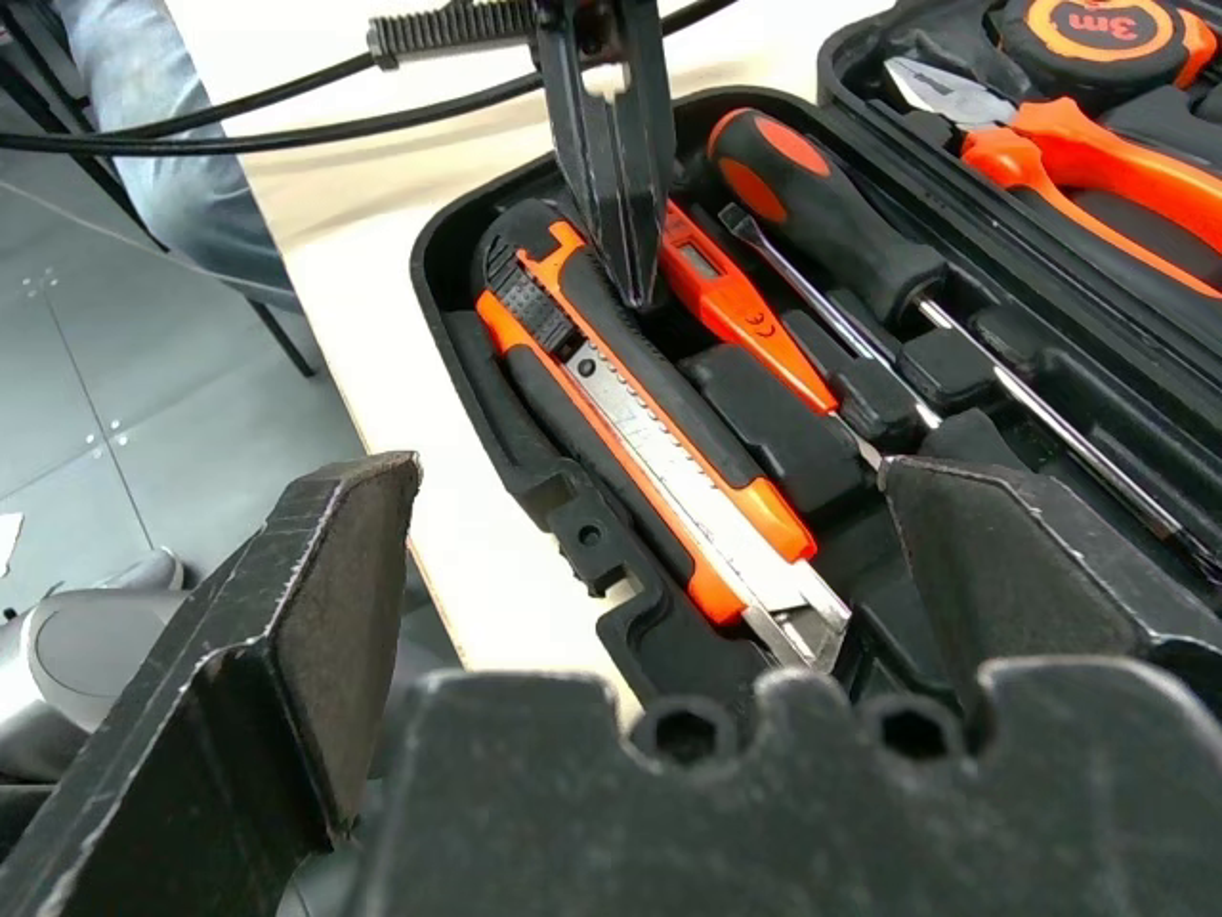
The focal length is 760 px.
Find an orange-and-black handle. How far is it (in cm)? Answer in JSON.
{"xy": [774, 170], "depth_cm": 22.4}
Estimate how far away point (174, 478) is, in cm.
112.9
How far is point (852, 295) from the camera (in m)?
0.21
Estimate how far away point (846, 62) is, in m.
0.26
